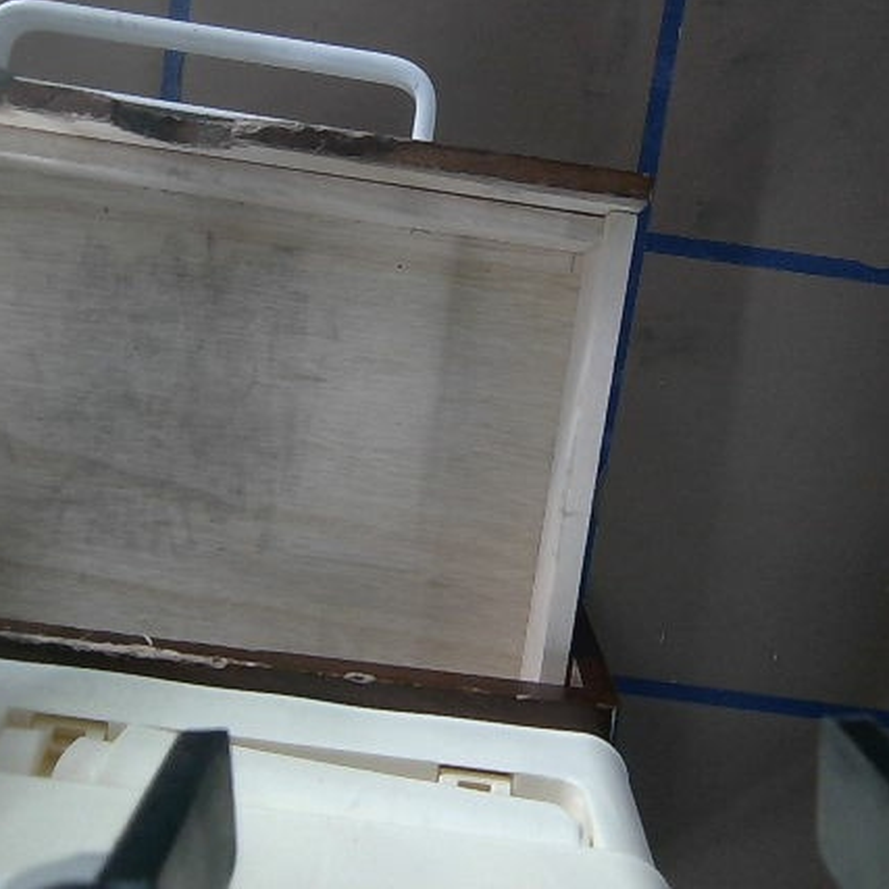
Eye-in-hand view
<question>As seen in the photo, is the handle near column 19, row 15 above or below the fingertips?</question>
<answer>above</answer>
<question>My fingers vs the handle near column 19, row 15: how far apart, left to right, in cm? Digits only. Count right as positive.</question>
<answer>-16.2</answer>
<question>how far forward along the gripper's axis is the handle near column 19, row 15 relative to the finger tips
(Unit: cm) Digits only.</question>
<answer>19.1</answer>
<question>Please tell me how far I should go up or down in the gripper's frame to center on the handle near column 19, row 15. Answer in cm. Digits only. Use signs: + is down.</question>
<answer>-17.0</answer>
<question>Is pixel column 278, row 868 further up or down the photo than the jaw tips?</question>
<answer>down</answer>
